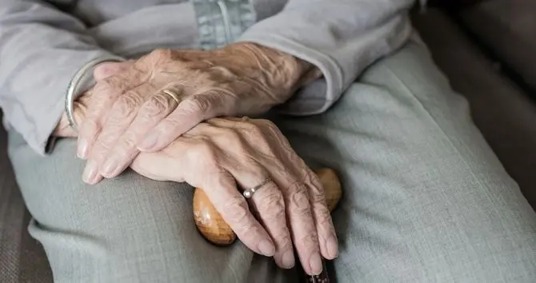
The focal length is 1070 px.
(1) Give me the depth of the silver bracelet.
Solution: Around 849 mm
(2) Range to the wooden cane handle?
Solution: Around 787 mm
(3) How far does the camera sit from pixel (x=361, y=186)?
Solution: Around 850 mm
